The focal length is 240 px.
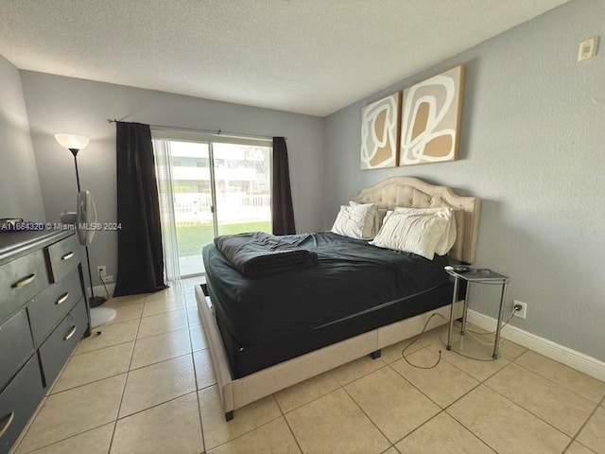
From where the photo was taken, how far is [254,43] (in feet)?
6.47

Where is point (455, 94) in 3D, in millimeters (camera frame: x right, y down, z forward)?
(1348, -1173, 2121)

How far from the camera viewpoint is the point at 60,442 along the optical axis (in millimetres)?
1176

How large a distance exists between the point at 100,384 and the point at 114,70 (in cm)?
275

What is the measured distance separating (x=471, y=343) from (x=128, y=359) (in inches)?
103

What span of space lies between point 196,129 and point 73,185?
4.87ft

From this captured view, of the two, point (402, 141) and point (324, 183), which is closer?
point (402, 141)

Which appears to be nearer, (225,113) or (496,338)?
(496,338)

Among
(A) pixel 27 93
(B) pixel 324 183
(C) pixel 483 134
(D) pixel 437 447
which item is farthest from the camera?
(B) pixel 324 183

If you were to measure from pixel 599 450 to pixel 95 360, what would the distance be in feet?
9.72

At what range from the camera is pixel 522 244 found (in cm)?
186

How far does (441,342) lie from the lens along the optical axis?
191 cm

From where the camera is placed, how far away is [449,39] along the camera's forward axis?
194cm

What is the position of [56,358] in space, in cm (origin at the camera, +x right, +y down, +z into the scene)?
(-157, 84, 154)

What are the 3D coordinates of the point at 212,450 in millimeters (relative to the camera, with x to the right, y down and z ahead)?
(-425, 1053, 1132)

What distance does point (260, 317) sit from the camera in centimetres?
126

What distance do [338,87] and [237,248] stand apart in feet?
7.50

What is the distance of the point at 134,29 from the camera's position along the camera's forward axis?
5.85 feet

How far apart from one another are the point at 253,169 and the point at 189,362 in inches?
106

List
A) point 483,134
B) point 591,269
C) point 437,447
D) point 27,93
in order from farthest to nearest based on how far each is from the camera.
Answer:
point 27,93 > point 483,134 > point 591,269 > point 437,447

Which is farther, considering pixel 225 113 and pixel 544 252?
pixel 225 113

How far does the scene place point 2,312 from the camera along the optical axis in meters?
1.10

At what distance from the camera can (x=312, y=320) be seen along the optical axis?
1.42 metres
